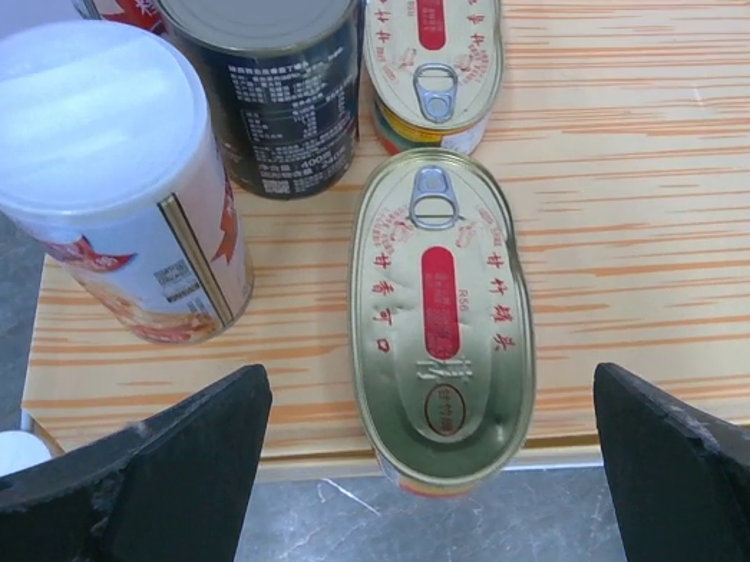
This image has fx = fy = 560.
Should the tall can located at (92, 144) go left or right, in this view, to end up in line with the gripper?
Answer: right
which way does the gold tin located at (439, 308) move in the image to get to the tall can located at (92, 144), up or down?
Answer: up
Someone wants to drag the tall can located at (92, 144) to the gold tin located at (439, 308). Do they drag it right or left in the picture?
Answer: right
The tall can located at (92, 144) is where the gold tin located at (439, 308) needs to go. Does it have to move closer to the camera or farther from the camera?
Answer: closer
